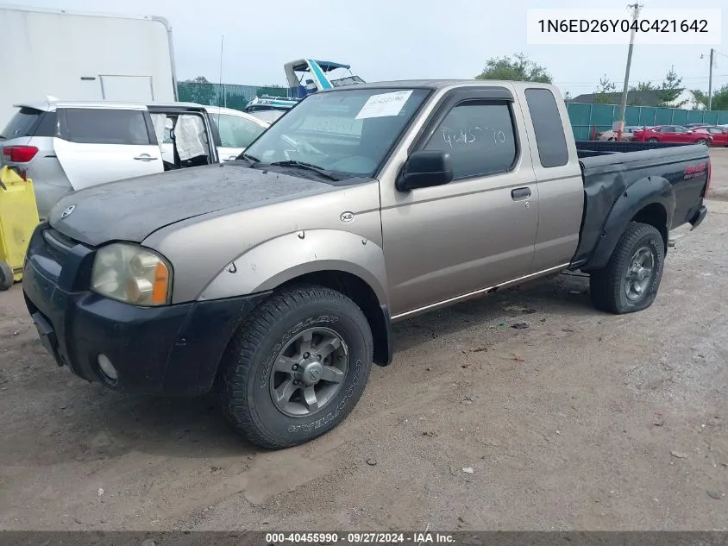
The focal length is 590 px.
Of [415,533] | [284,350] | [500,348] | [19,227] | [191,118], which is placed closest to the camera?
[415,533]

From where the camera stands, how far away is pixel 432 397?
358 cm

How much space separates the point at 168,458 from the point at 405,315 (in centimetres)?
154

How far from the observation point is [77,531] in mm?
2425

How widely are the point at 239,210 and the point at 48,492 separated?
60.8 inches

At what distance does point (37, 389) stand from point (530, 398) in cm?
303

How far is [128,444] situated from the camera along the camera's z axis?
304 cm

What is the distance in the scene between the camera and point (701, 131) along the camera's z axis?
33.0 m

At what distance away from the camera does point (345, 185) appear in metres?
3.12

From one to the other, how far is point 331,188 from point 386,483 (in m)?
1.50

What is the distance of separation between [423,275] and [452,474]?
1.18 metres

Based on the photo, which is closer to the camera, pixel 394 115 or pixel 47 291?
pixel 47 291

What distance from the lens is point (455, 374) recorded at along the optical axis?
388 centimetres

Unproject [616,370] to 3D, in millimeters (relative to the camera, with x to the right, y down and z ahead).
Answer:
(1704, 658, 3958)

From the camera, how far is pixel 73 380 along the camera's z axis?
3.73m

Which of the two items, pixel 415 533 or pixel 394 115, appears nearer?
pixel 415 533

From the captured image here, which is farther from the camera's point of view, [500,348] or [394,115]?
[500,348]

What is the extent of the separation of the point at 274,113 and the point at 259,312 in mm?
9556

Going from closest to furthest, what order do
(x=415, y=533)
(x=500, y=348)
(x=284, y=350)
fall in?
(x=415, y=533) < (x=284, y=350) < (x=500, y=348)

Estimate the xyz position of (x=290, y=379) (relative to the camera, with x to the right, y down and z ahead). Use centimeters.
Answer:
(-37, 54, 297)

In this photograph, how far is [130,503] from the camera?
2.60 m

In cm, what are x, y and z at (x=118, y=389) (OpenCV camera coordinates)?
(-111, 53, 265)

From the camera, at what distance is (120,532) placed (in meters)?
2.42
